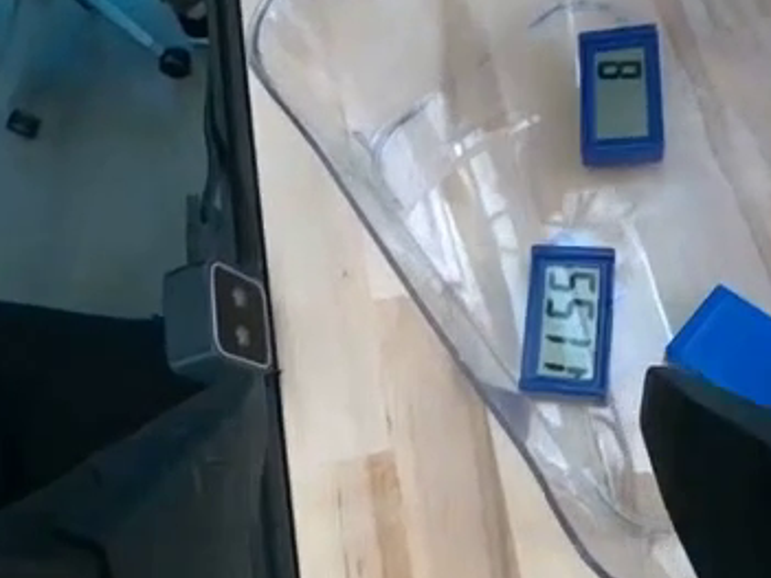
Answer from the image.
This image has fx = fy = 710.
| the small blue clock at (565, 370) depth estimate (inches) | 11.1 |
| the small blue clock at (565, 370) width estimate (inches) | 1.3 |
| the blue rectangle at (550, 253) longest dimension (inches) | 2.4 |
| max dimension of the small blue clock at (565, 370) (inches) | 2.4 |
| the blue rectangle at (550, 253) width across (inches) | 1.3 |
| distance the small blue clock at (565, 370) to the blue rectangle at (550, 253) (inches) | 1.9 |
